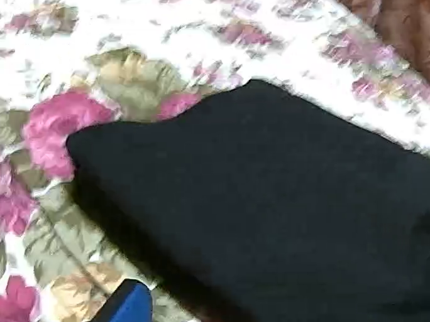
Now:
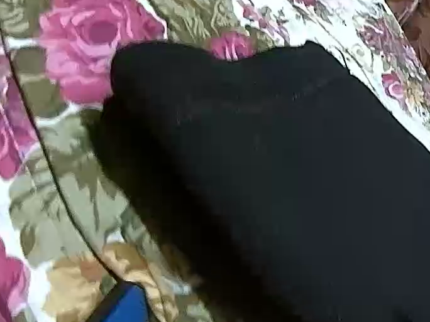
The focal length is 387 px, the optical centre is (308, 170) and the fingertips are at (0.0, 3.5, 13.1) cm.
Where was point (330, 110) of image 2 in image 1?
[266, 132]
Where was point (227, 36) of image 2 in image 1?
[173, 99]
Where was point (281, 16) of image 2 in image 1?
[234, 64]
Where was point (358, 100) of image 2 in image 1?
[294, 115]
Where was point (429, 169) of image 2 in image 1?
[385, 156]
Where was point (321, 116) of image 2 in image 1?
[257, 139]
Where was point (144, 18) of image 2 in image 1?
[97, 109]
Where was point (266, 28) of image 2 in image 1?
[214, 81]
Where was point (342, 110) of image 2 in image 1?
[278, 129]
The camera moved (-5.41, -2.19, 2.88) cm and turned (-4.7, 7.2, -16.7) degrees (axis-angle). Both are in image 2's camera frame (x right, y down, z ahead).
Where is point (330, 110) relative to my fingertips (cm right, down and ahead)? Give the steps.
In image 1: (266, 132)
Lens distortion: small
With the camera's turn undone = (266, 132) rotated by (4.7, -7.2, 16.7) degrees = (234, 81)
Shift in x = 234 - 330 = -96 px
Pixels from centre = 234 - 308 = -74 px
Depth = (focal length · move right - pixels from centre · move ahead) / shift = (387 · (-5.41) - (-74) · 2.88) / (-96) = (-2093.67 - (-213.12)) / (-96) = -1880.55 / (-96) = 19.6 cm
Right of the camera = (x - centre x) · depth / focal length = (330 - 308) · 19.6 / 387 = 1.1 cm
Down from the camera = (y - centre y) · depth / focal length = (110 - 170) · 19.6 / 387 = -3.0 cm
From the fingertips = (right, down, depth) - fingertips = (1.1, -3.0, 19.6) - (0.0, 3.5, 13.1) = (1.1, -6.5, 6.5) cm
Between the fingers? no
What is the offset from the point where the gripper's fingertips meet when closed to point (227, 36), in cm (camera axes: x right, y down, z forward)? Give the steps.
In image 1: (173, 99)
Lens distortion: noticeable, but triangulation still works here
With the camera's turn undone = (173, 99) rotated by (4.7, -7.2, 16.7) degrees = (146, 15)
Shift in x = 146 - 227 = -81 px
Pixels from centre = 146 - 308 = -162 px
Depth = (focal length · move right - pixels from centre · move ahead) / shift = (387 · (-5.41) - (-162) · 2.88) / (-81) = (-2093.67 - (-466.56)) / (-81) = -1627.11 / (-81) = 20.1 cm
Right of the camera ≈ -4.4 cm
Down from the camera ≈ -7.4 cm
From the fingertips = (right, down, depth) - fingertips = (-4.4, -7.4, 20.1) - (0.0, 3.5, 13.1) = (-4.4, -10.9, 7.0) cm
Between the fingers? no
